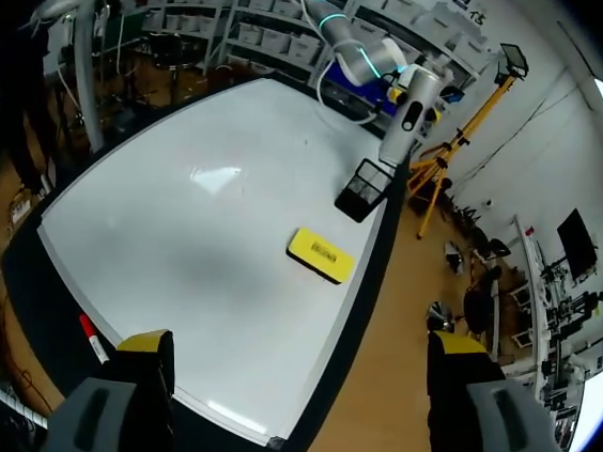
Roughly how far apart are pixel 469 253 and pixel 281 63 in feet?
9.51

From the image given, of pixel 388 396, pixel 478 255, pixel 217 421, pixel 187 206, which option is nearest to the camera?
pixel 217 421

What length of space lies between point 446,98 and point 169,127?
80.29 inches

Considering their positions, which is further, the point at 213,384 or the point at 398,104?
the point at 398,104

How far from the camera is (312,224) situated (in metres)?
0.42

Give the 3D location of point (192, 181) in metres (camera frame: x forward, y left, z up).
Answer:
(0.383, 0.203, 0.086)

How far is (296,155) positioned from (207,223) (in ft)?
0.91

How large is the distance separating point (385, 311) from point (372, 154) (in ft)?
3.42

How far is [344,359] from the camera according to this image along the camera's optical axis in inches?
11.93

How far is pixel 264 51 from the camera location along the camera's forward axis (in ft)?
5.84

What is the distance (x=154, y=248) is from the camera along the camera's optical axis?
0.962ft

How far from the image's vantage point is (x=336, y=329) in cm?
32.7

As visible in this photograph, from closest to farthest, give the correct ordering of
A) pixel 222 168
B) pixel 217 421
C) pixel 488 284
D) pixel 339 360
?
1. pixel 217 421
2. pixel 339 360
3. pixel 222 168
4. pixel 488 284

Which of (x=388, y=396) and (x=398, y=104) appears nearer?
(x=398, y=104)

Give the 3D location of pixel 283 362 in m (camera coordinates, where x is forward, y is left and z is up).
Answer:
(0.273, 0.025, -0.191)

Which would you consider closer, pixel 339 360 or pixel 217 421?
pixel 217 421

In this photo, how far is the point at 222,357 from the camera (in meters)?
0.25

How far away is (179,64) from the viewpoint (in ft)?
3.69

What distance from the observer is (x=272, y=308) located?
312 mm

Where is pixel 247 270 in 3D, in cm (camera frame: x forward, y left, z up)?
(33.1, 8.2, -6.8)

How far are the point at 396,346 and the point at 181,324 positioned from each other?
1347mm

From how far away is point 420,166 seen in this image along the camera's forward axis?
181.9 centimetres

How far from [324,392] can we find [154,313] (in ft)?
0.88
